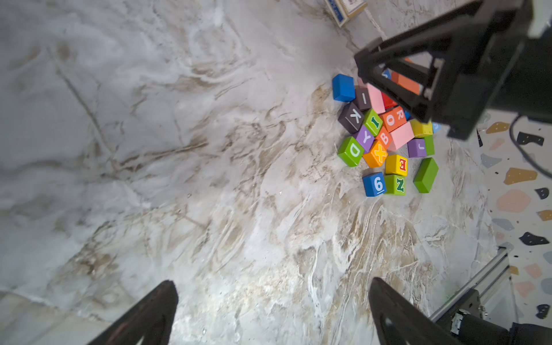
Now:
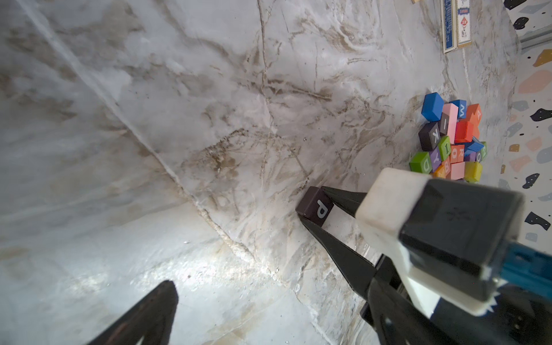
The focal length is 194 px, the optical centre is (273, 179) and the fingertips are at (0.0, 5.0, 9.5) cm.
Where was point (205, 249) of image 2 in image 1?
out of view
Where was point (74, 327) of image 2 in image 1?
out of view
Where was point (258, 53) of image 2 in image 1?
[97, 145]
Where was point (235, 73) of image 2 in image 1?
[77, 175]
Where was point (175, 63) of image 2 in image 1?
[3, 201]
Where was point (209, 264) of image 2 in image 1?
out of view
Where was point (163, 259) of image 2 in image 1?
out of view
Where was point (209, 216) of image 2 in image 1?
[99, 318]
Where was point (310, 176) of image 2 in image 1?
[210, 226]
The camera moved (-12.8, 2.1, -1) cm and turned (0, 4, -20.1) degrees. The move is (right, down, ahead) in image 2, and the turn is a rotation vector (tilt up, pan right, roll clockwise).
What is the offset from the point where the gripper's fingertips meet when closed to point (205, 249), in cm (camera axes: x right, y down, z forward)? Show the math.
Same point in image 1: out of view, so can't triangulate
Depth ≈ 15.6 cm
Right of the camera ≈ -5.4 cm
Down from the camera ≈ 5.2 cm
From the fingertips = (right, down, depth) - fingertips = (-5.4, 5.2, 15.6) - (0.0, 5.0, 9.5) = (-5.4, 0.2, 6.1) cm
Would closing now pinch that exact spot? no
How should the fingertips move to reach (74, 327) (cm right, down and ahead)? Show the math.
Same point in image 1: out of view, so can't triangulate
Depth ≈ 12.0 cm
Right of the camera ≈ -12.3 cm
Down from the camera ≈ 8.6 cm
From the fingertips = (right, down, depth) - fingertips = (-12.3, 8.6, 12.0) - (0.0, 5.0, 9.5) = (-12.3, 3.6, 2.5) cm
Would closing now pinch that exact spot? no
